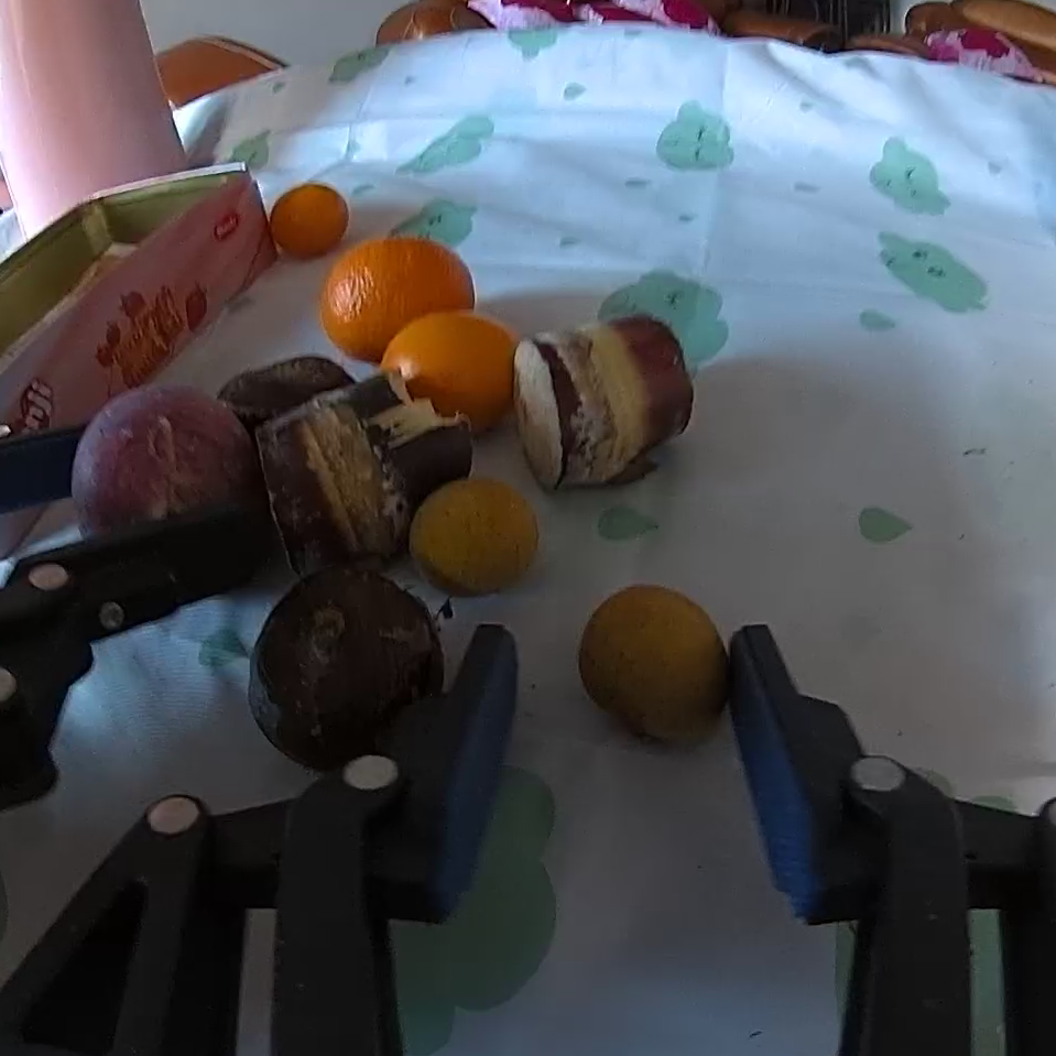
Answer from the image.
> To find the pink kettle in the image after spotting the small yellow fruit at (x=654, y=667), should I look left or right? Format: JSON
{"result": "left"}
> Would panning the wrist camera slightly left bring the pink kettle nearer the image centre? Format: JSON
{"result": "yes"}
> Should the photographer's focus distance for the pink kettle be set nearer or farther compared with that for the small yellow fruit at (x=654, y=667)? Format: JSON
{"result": "farther"}
